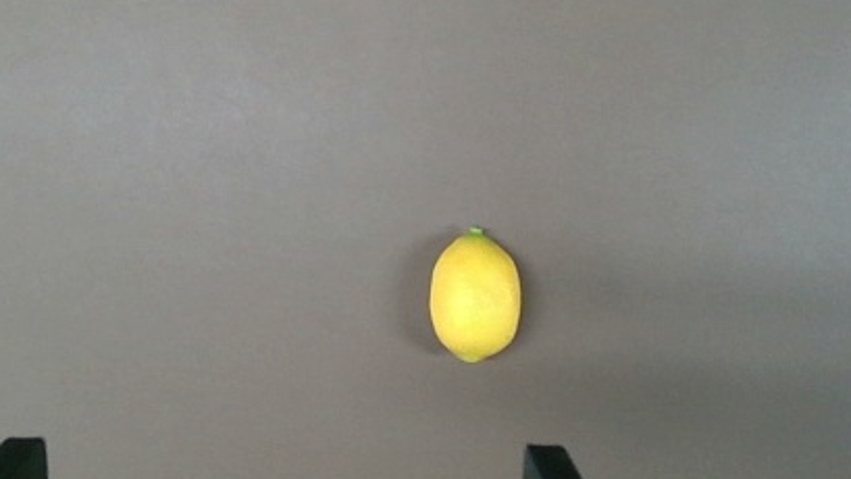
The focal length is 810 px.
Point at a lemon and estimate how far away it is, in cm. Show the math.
Pixel: (477, 280)
Edge pixels: (476, 228), (476, 361)
Span in the image = 361 - 228 = 133 px
Real span ≈ 9.3 cm
Depth = focal length * real span / span in the image = 810 * 9.3 / 133 = 56.6 cm
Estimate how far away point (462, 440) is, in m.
0.600
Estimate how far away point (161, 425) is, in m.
0.619
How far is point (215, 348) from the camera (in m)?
0.617
